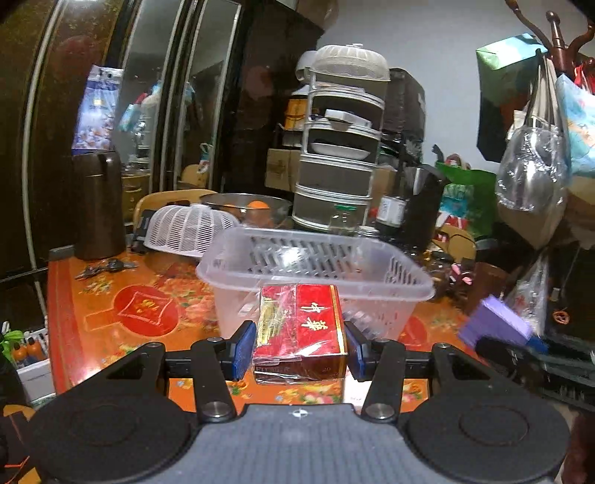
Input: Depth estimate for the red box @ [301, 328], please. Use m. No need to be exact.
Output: 0.13
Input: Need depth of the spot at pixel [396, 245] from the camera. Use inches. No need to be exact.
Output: 24
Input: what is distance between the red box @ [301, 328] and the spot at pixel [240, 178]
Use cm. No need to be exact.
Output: 141
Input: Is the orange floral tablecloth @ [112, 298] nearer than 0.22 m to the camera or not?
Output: no
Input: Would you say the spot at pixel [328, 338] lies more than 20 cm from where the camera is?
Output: no
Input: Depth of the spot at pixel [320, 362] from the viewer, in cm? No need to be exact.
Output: 12
